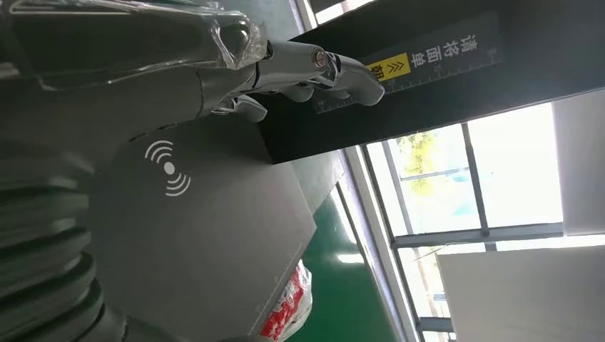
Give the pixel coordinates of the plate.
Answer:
[192,235]

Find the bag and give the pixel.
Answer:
(290, 310)

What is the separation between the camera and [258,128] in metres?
0.347
